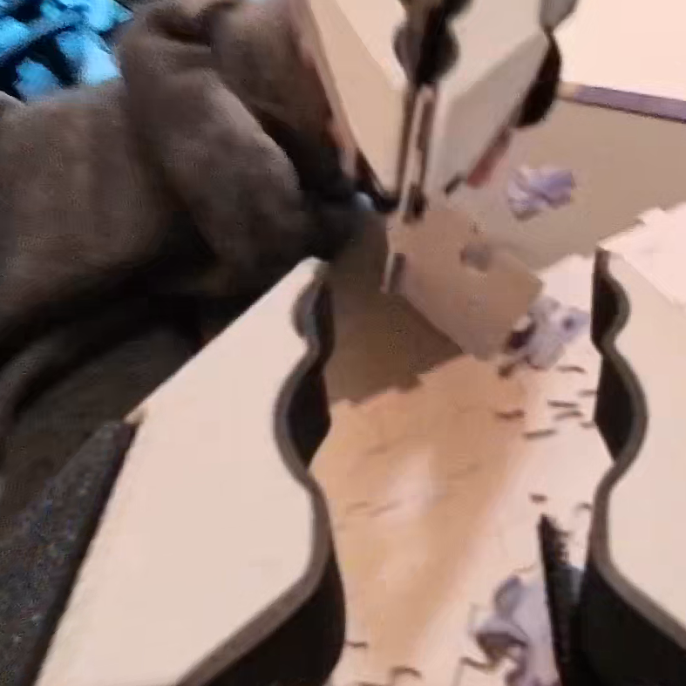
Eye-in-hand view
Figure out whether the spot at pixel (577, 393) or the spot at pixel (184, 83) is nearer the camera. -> the spot at pixel (577, 393)
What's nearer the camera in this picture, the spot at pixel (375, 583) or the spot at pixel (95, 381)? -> the spot at pixel (375, 583)
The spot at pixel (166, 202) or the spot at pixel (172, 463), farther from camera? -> the spot at pixel (166, 202)
